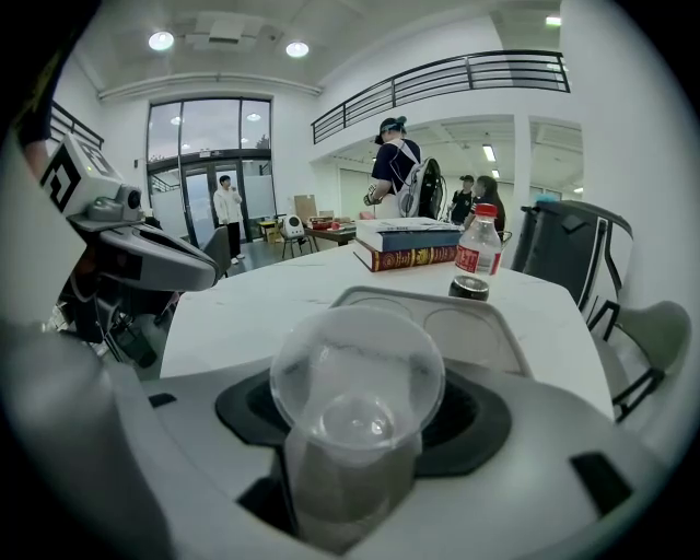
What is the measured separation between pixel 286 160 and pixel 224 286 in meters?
5.63

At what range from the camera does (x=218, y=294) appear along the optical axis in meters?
0.30

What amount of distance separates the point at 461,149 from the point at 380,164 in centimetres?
382.7

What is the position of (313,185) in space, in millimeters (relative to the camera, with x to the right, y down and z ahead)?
(-1412, -3078, 5051)

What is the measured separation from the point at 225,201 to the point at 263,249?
1405 millimetres

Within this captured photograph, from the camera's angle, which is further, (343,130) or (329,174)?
(329,174)

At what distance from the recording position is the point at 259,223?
176.96 inches

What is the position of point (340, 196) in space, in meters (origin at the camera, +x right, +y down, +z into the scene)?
(-0.541, -2.950, 5.676)

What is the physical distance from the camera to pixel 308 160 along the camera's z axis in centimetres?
465.7

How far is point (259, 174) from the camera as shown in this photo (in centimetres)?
421.1

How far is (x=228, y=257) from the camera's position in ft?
4.16

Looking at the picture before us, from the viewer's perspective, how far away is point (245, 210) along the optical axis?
4314 mm

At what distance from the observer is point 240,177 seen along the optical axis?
3828 millimetres

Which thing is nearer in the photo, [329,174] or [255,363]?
[255,363]

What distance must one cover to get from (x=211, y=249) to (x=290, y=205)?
14.647 ft

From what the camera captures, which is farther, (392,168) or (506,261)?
(506,261)

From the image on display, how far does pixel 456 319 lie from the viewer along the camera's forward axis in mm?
182

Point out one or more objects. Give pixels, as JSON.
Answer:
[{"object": "cup", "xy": [356, 377]}]
